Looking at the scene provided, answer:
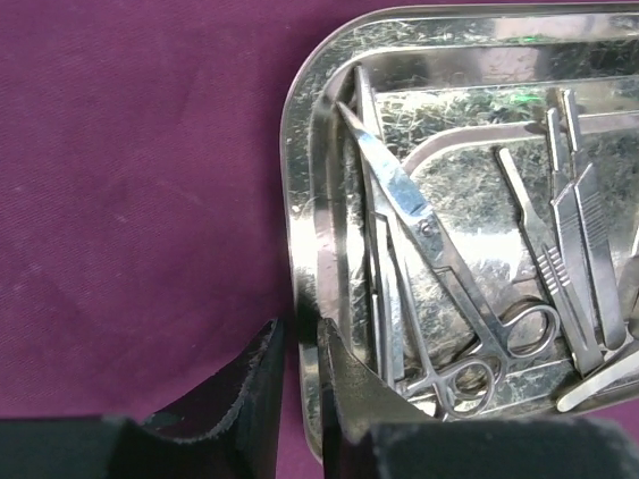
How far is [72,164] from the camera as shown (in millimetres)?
116

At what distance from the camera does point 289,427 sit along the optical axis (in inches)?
6.46

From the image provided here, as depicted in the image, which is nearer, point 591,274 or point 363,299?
point 363,299

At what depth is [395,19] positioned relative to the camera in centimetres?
11.9

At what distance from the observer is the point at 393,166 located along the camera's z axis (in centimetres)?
13.4

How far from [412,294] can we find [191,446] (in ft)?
0.397

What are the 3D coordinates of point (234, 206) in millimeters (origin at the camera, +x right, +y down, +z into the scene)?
(-25, -10, 131)

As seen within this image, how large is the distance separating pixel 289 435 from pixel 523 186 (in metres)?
0.125

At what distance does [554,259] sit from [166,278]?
141 mm

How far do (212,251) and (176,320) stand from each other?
0.083 ft

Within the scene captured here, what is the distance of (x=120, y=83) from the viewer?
113 mm

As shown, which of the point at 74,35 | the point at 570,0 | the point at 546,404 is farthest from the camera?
the point at 546,404

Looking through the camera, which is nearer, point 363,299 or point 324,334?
point 324,334

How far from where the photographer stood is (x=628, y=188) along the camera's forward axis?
17.0cm

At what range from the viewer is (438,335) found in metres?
0.166

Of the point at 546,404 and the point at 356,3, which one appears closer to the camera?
the point at 356,3

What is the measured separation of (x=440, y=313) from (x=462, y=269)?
19 mm

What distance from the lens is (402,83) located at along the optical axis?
5.26 inches

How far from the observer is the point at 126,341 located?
5.35 inches

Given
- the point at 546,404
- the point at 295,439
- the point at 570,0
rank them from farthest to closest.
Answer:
1. the point at 546,404
2. the point at 295,439
3. the point at 570,0

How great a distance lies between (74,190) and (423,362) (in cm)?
12.8

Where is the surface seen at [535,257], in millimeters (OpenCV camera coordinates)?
(82, 7, 166)

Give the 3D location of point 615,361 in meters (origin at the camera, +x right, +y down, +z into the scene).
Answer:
(0.133, 0.055, 0.193)
